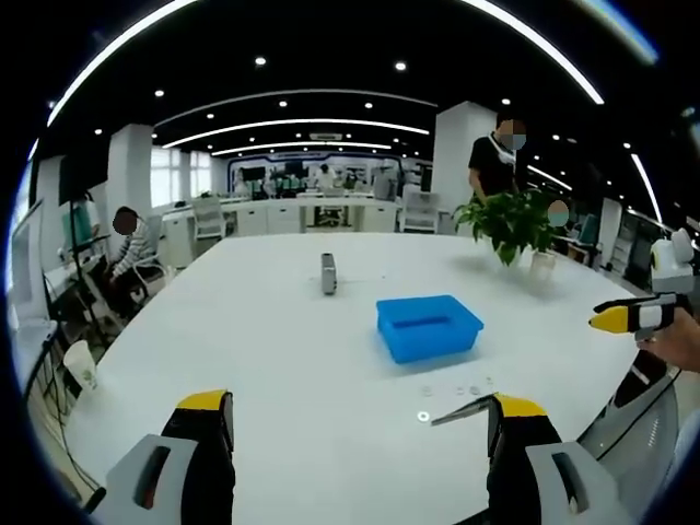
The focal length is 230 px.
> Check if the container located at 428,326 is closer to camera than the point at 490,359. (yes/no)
No
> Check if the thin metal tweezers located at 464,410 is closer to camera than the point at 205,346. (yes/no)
Yes
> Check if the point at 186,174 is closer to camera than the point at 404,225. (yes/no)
No
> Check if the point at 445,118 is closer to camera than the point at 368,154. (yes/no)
Yes
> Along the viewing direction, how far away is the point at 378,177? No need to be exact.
11 feet
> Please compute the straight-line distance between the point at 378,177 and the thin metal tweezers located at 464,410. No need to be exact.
11 feet
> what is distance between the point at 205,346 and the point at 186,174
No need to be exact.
20 feet
